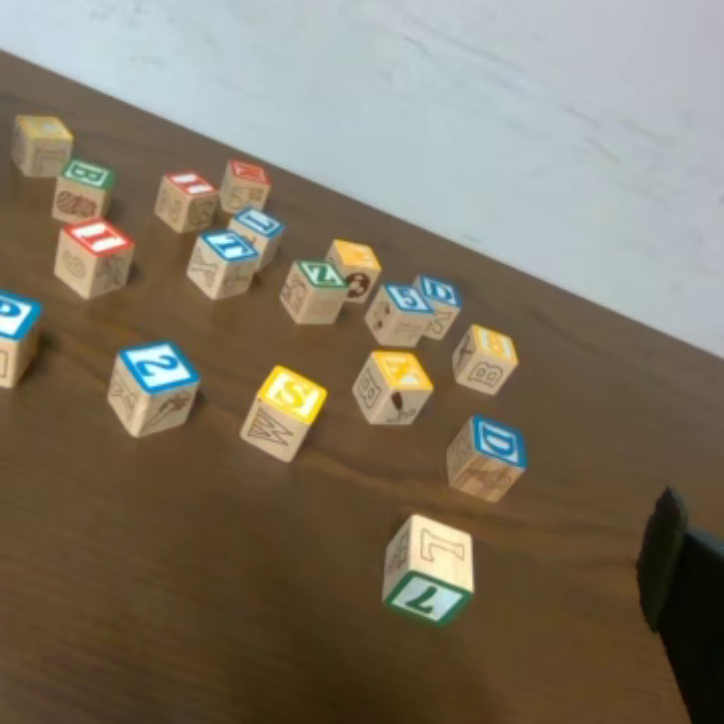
- If the image were flipped horizontally, which would be further left, the yellow-faced cube at column 290, row 399 or the pale-sided cube at column 429, row 574?
- the pale-sided cube
- After img = np.fliplr(img), which side of the pale-sided cube at column 429, row 574 is the yellow-faced cube at column 290, row 399 on, right or left?
- right
